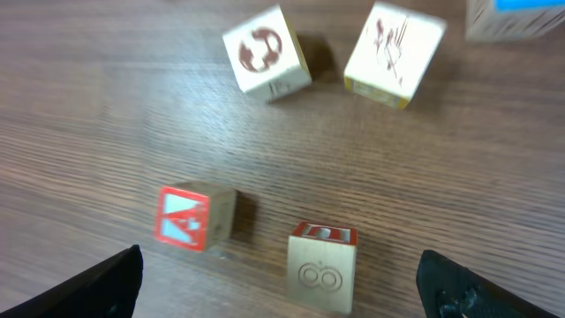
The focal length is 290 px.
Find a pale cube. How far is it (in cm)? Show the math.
Position in the image: (322, 266)
Endpoints: (286, 265), (354, 270)
Apparent size = sqrt((354 - 286)**2 + (270 - 265)**2) = 68 px
Real size ~ 2.9 cm
Depth = focal length * real size / apparent size = 290 * 2.9 / 68 = 12.4 cm
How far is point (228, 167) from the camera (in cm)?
16.9
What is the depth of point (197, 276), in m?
0.18
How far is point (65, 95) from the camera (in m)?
0.21
